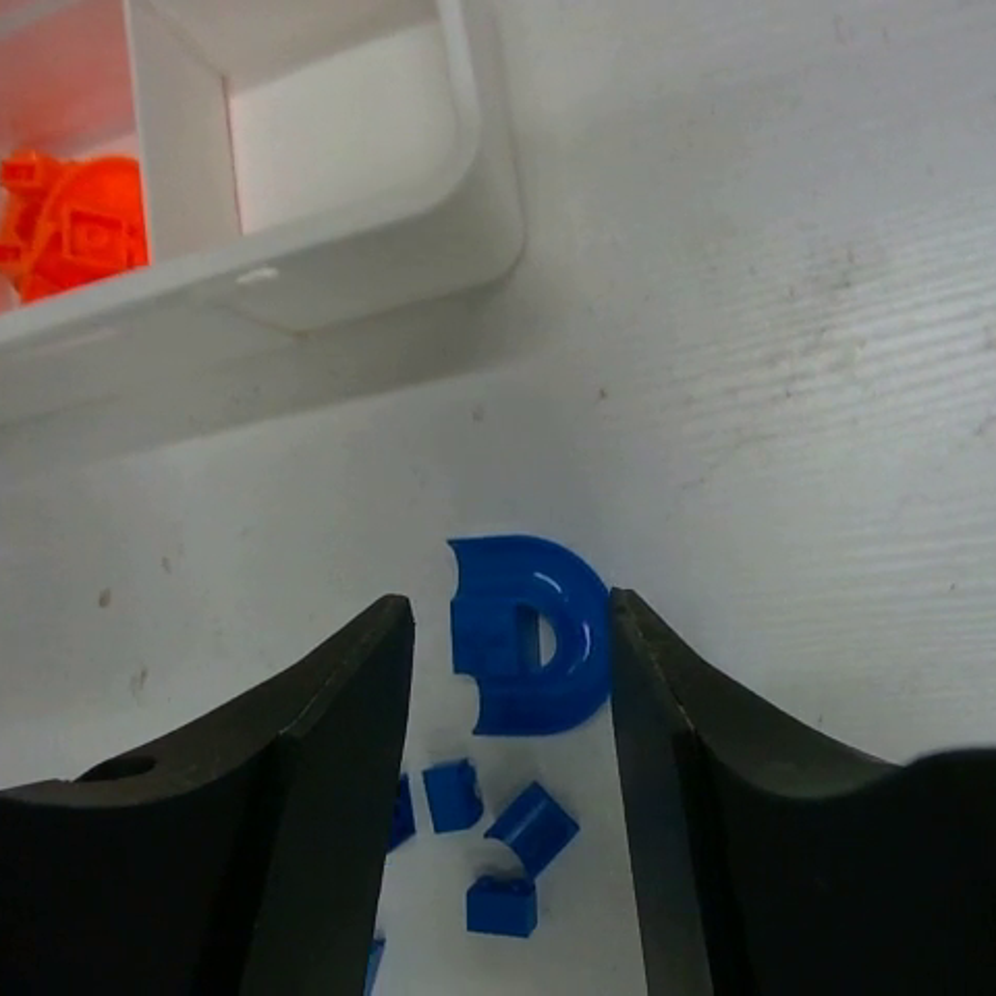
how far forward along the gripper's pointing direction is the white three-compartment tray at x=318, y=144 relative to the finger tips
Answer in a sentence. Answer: The approach-axis offset between the TCP and the white three-compartment tray at x=318, y=144 is 14.2 centimeters.
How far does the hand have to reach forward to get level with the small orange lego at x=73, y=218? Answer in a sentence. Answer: Projected onto the approach axis, the distance from the fingertips to the small orange lego at x=73, y=218 comes to 11.9 centimeters.
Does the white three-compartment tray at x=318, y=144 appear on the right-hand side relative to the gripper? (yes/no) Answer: no
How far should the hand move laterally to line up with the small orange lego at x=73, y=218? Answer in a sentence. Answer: Lining my fingers up with the small orange lego at x=73, y=218 takes a sideways move of 11.9 centimeters left.
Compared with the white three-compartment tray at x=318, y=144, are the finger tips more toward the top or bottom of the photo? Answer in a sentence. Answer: The finger tips are nearer the bottom of the photo than the white three-compartment tray at x=318, y=144.
